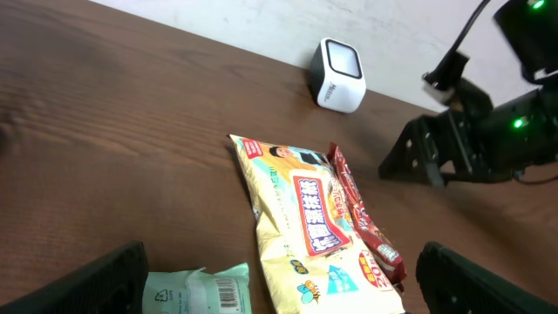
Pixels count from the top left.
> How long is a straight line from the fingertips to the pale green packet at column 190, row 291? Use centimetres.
12.8 cm.
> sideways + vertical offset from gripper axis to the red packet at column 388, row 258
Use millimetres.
Move the gripper 105 mm right and 138 mm down.
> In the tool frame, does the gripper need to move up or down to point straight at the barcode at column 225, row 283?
To aim directly at the barcode at column 225, row 283, the end effector must shift, in its own frame, down.
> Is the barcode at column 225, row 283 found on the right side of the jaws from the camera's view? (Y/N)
N
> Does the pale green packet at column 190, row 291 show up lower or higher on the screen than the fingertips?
The pale green packet at column 190, row 291 is lower in the picture.
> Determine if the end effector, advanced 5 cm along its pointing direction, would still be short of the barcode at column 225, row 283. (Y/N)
Y
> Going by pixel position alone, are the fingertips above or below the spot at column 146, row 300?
In the photo, the fingertips are above the spot at column 146, row 300.
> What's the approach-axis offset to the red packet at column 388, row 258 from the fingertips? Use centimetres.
13.3 cm more.
